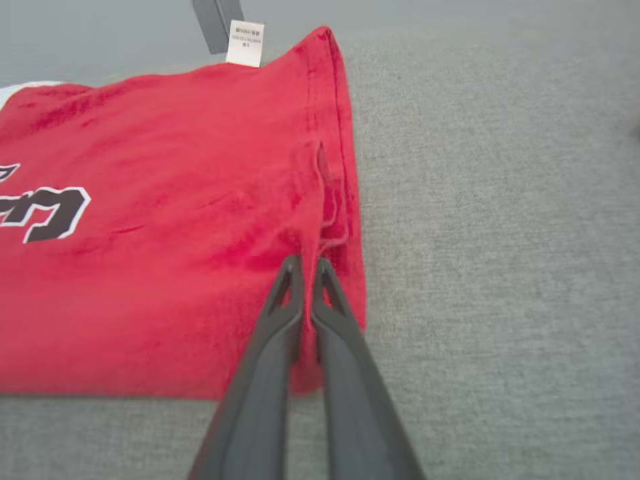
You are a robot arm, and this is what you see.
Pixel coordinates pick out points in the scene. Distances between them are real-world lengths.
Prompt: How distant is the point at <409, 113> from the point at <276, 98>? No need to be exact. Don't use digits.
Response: eighty-one millimetres

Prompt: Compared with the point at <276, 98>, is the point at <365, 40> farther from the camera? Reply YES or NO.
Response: YES

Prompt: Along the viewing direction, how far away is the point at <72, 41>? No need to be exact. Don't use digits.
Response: five hundred twenty-nine millimetres

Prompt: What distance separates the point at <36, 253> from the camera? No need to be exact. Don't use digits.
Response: one hundred forty-eight millimetres

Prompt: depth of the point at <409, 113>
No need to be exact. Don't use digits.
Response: one hundred ninety millimetres

